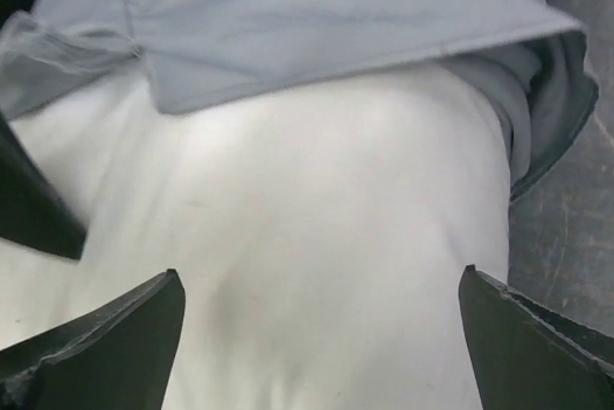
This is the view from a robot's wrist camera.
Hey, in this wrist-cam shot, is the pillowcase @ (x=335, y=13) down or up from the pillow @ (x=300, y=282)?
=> up
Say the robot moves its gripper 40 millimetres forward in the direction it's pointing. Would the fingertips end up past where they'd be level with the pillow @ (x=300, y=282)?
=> yes
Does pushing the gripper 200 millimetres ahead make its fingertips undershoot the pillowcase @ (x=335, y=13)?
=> no
